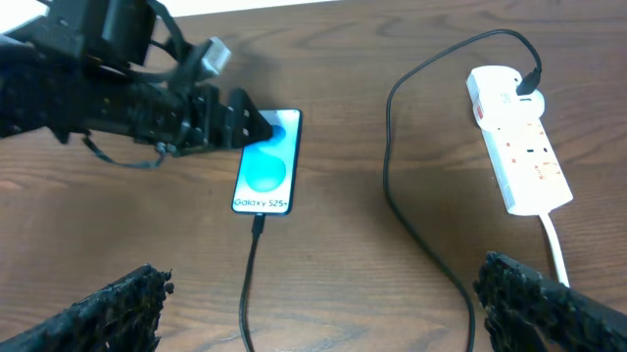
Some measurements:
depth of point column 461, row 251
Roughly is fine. 35 centimetres
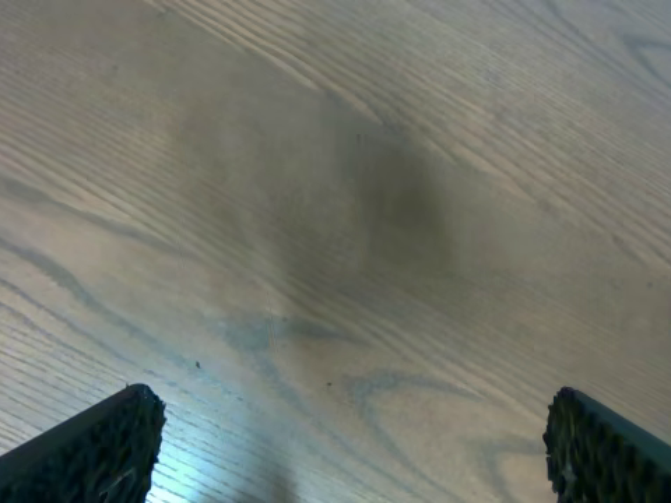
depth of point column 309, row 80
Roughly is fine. 40 centimetres
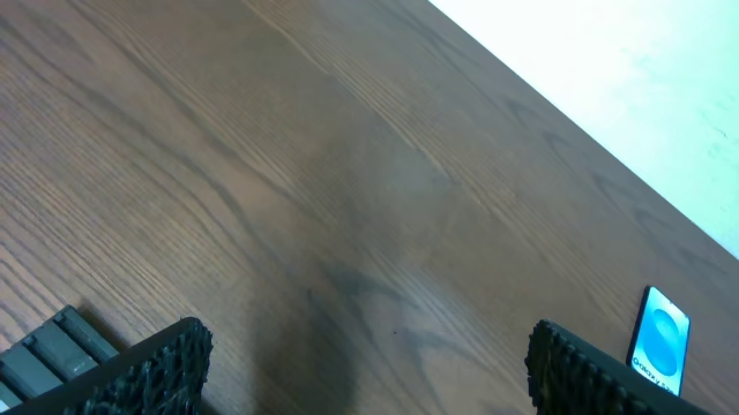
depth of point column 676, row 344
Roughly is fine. 51 centimetres
